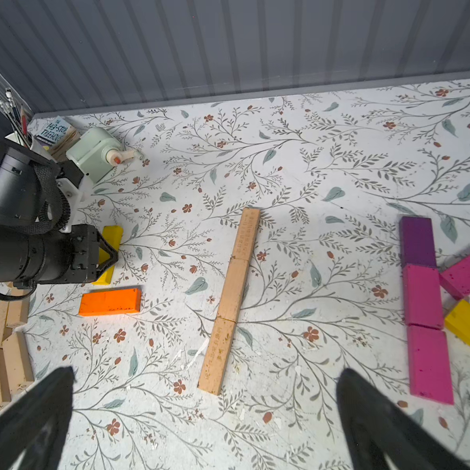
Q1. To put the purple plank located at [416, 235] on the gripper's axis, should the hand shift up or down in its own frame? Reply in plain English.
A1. Move the gripper down.

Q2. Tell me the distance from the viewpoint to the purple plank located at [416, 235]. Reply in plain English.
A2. 31.0cm from the camera.

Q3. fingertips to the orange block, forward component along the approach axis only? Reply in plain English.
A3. Something like 22.9cm.

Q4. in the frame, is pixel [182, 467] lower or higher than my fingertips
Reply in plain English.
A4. Pixel [182, 467] is lower in the frame.

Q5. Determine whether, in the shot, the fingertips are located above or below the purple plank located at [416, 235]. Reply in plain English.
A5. The fingertips appear below the purple plank located at [416, 235] in the shot.

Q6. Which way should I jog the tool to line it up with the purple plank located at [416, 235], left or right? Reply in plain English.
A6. Right!

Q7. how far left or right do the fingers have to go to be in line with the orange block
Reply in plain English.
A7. Should be 12.4cm to the left.

